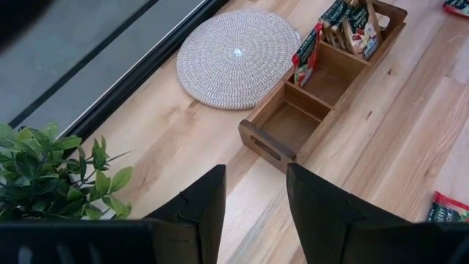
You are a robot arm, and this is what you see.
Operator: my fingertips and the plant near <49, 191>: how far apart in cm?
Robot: approximately 20.6 centimetres
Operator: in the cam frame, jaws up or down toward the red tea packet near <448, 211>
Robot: down
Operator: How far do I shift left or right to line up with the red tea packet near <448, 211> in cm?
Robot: right: 21.1 centimetres
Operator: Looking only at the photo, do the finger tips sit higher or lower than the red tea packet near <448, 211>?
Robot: higher
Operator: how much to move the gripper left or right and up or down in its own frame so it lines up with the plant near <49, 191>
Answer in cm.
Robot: left: 17.7 centimetres, down: 6.4 centimetres
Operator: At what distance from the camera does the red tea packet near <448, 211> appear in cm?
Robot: approximately 24.5 centimetres
